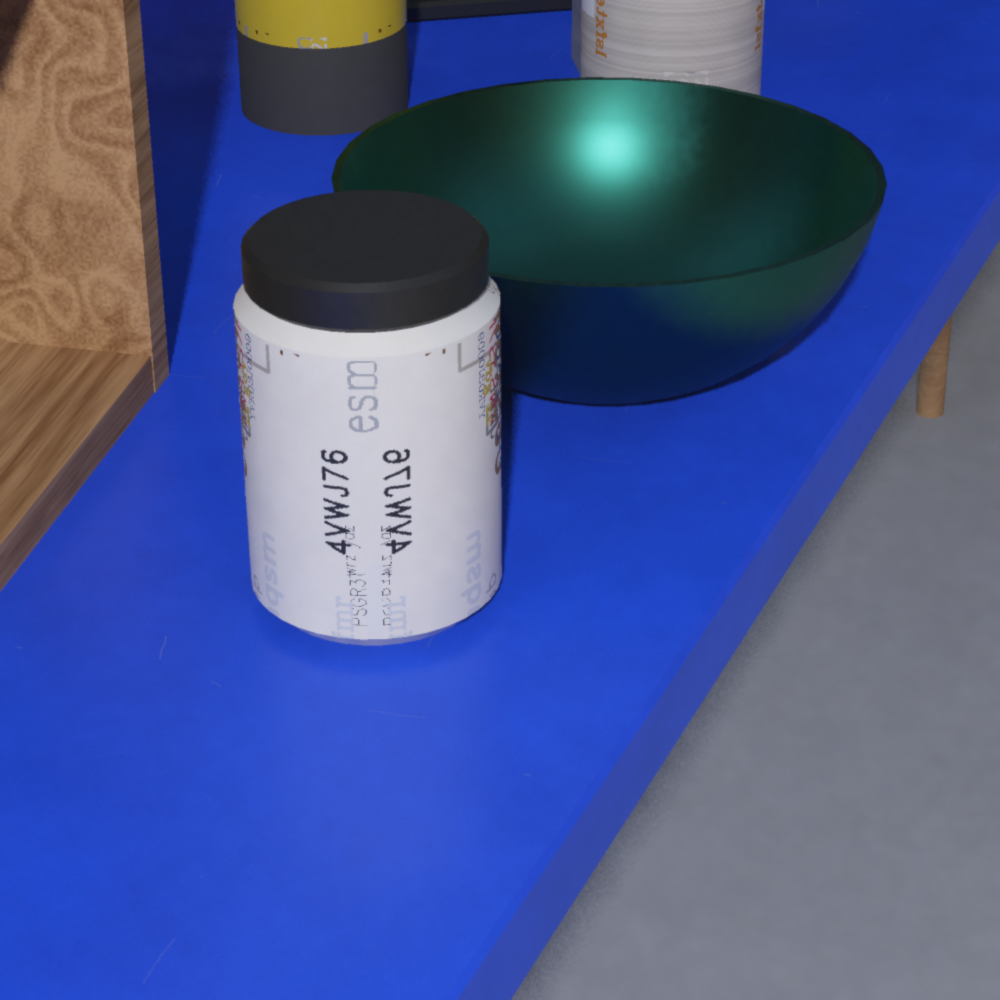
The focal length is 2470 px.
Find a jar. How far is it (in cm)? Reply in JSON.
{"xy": [370, 414], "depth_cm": 68.6}
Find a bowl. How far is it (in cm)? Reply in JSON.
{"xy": [636, 220], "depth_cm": 95.0}
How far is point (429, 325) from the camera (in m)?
0.684
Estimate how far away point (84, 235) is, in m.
0.850
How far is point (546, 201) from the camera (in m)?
0.951
